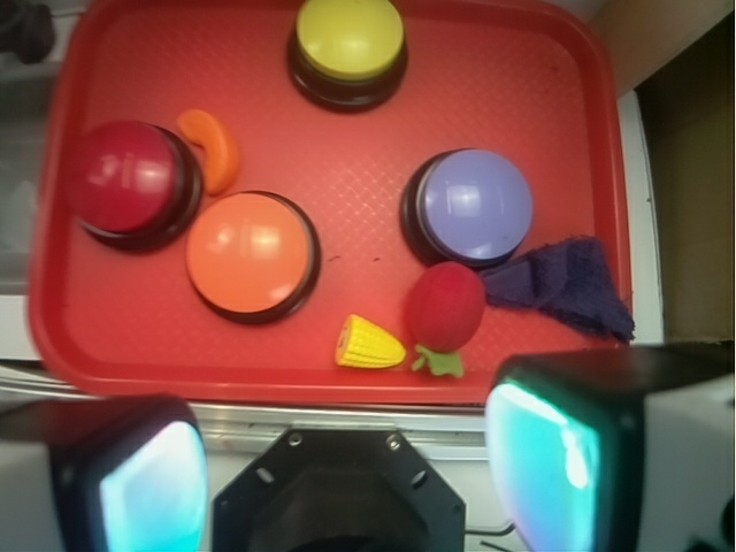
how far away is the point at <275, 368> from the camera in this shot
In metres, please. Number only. 0.249
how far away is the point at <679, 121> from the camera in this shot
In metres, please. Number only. 0.272
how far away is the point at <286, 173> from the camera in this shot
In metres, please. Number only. 0.262
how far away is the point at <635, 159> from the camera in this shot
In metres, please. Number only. 0.289
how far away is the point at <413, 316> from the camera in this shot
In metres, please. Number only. 0.234
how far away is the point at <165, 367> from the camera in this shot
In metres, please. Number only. 0.243
